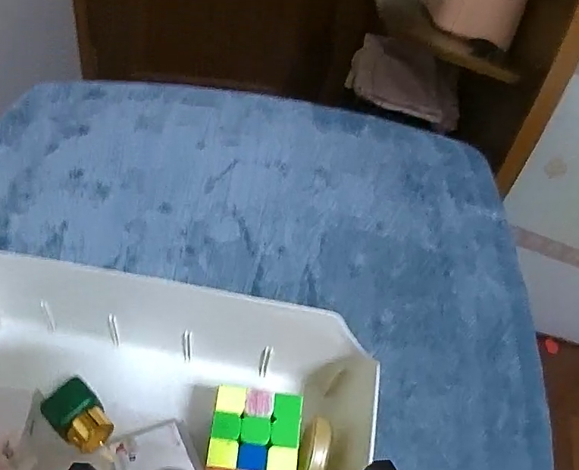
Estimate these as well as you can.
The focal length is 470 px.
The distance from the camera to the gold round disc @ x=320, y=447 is 26 centimetres.
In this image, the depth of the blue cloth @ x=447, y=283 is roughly 44 centimetres.
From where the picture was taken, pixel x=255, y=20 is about 137 centimetres away.
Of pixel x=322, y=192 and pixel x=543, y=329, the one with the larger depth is pixel x=543, y=329.
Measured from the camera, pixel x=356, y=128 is 60 centimetres away.
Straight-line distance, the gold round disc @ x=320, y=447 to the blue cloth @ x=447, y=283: 24 centimetres.
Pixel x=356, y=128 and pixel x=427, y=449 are 41 centimetres apart.
